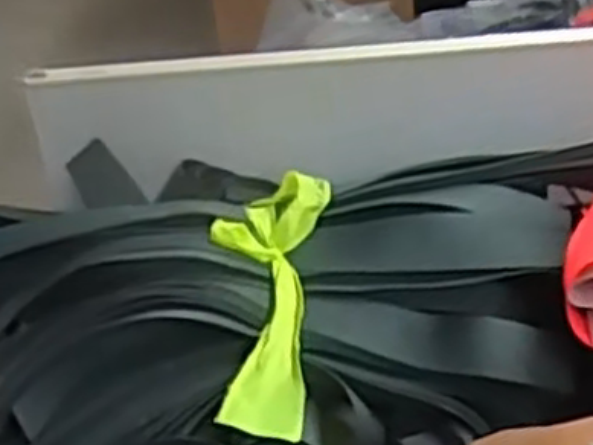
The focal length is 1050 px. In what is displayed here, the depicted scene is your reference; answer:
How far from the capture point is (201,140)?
0.812 meters

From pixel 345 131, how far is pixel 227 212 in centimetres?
16.1

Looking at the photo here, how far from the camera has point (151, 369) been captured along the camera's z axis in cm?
66.2

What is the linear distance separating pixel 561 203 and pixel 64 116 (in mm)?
365

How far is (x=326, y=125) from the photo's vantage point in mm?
826

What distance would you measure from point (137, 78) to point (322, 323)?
0.255 meters

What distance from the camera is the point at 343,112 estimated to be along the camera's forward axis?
0.826 metres

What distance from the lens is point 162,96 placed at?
799mm

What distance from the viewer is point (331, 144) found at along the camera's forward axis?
831mm

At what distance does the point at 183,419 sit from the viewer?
63.8cm

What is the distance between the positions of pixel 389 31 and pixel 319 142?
1.004 meters

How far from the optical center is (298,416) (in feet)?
1.859

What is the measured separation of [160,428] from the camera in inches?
25.27

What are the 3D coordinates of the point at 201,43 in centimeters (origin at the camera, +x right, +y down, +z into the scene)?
(-22.8, -43.6, 258.0)

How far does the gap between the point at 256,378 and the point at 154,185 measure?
25.6 cm

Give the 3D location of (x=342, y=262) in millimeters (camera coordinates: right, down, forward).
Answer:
(30, 26, 674)

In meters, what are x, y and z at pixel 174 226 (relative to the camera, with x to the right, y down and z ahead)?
(-0.079, 0.002, 0.696)
